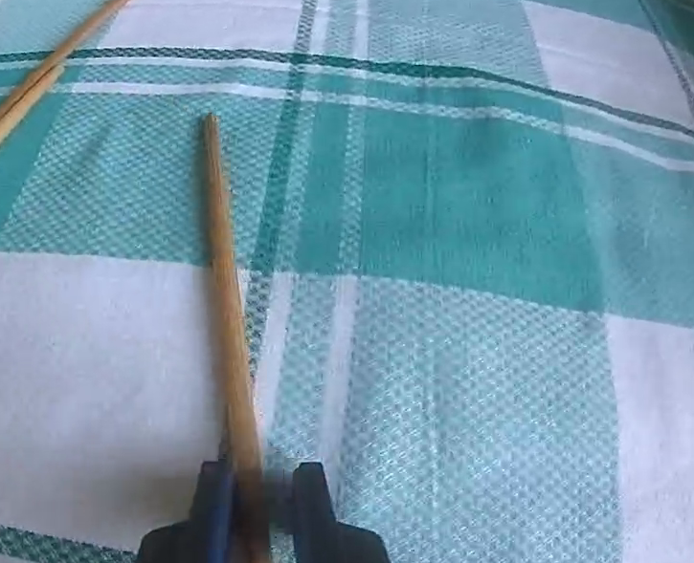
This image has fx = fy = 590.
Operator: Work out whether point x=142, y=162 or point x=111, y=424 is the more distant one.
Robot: Point x=142, y=162
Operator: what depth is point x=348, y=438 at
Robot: 132 millimeters
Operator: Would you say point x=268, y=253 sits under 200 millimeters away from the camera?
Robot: Yep
